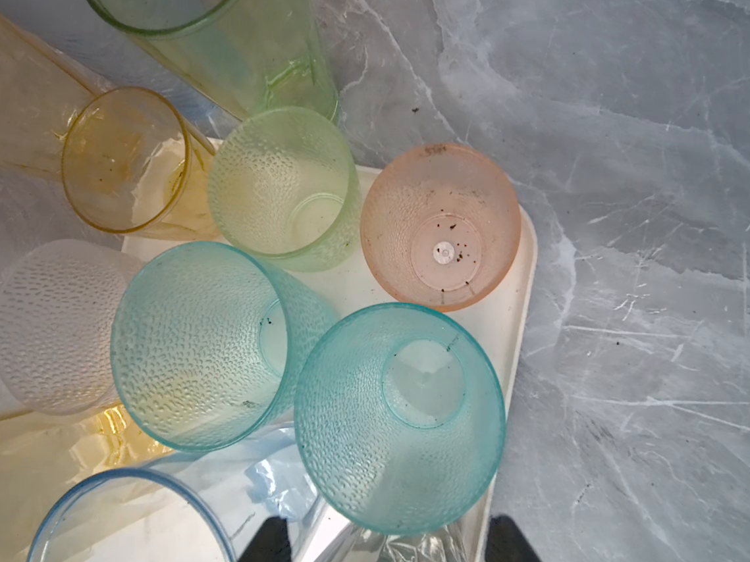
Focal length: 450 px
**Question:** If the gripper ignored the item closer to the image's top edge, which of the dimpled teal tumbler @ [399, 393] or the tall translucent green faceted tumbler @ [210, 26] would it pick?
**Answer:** the dimpled teal tumbler

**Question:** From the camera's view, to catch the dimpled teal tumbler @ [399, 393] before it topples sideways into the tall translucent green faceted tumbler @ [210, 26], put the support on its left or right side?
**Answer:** left

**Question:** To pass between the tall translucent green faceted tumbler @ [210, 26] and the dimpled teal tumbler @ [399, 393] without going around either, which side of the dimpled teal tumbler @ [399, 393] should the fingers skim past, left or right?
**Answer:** left

